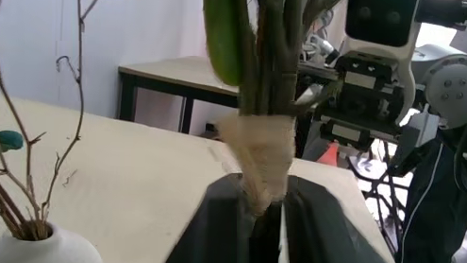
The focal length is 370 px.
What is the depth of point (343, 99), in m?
0.25
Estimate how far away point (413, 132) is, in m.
0.21
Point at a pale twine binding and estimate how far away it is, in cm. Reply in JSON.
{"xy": [260, 143], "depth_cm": 8.0}
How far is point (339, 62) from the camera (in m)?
0.25
